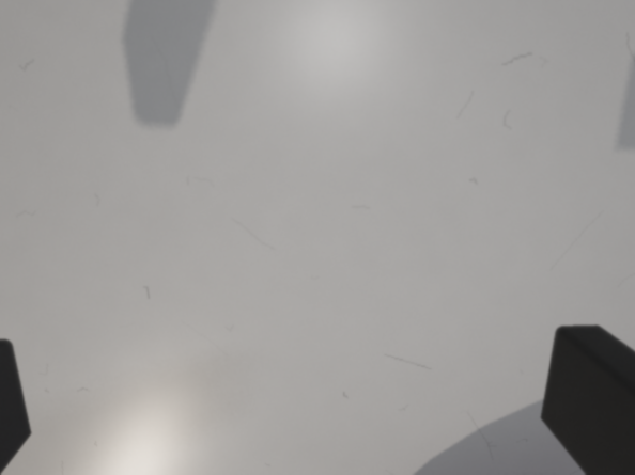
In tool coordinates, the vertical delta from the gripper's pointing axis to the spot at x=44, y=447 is 5 centimetres down.
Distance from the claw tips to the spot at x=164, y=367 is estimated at 6 centimetres.
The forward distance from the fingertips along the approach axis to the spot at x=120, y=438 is 4 centimetres.
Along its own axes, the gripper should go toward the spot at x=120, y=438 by 5 centimetres to the left and 5 centimetres down.
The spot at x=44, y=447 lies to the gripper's left.
